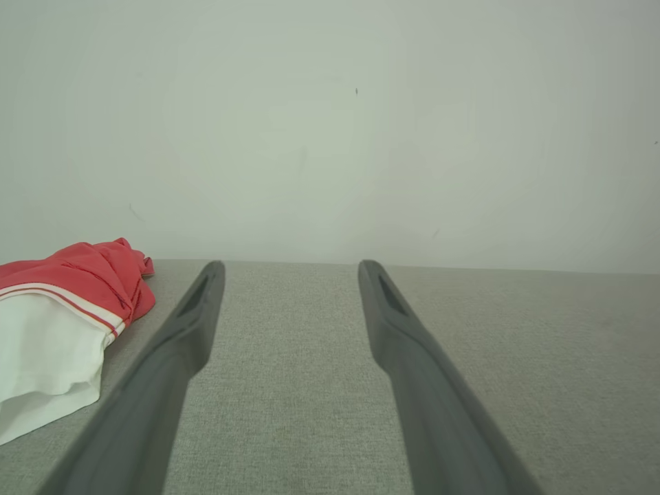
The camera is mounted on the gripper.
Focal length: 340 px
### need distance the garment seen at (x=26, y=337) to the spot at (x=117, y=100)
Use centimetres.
45.6

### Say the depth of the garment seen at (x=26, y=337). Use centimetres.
21.3

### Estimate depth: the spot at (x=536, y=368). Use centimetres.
31.0

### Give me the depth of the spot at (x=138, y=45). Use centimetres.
49.6

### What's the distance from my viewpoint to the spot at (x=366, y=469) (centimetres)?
20.9

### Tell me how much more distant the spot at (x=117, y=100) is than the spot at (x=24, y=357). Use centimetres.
31.1

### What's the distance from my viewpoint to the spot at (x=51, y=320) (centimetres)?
23.5

